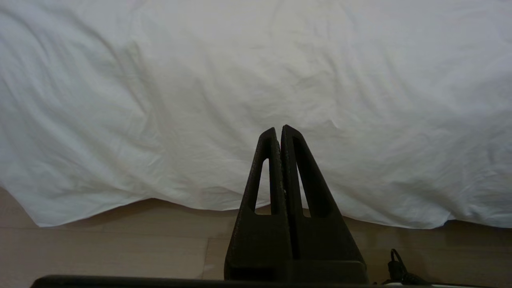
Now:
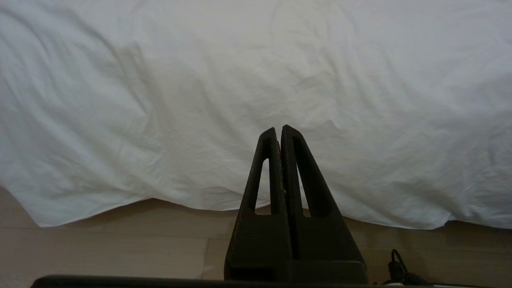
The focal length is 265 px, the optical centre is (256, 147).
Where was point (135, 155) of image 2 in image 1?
[134, 155]
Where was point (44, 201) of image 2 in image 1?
[43, 201]
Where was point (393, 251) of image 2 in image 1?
[393, 251]
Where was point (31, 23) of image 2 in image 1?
[29, 23]
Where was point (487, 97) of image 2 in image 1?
[487, 97]
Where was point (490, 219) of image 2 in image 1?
[489, 218]
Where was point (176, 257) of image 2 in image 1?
[175, 257]
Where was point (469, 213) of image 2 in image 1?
[468, 213]
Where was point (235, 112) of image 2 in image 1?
[234, 112]
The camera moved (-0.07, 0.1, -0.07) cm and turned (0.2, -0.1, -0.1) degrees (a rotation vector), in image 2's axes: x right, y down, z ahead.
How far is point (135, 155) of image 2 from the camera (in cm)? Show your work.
Same point in image 1: (134, 155)
Lens distortion: small
With the camera's turn undone = (134, 155) rotated by (-0.2, 0.1, 0.1) degrees = (135, 156)
Disparity in y = 156 - 155 = 1 px, too small to triangulate
Depth by eye ≈ 47.9 cm
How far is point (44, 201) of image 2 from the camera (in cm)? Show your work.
Same point in image 1: (43, 201)
Lens distortion: small
With the camera's turn undone = (43, 201) rotated by (-0.2, 0.1, 0.1) degrees = (44, 202)
Disparity in y = 202 - 201 = 1 px, too small to triangulate
Depth by eye ≈ 58.3 cm
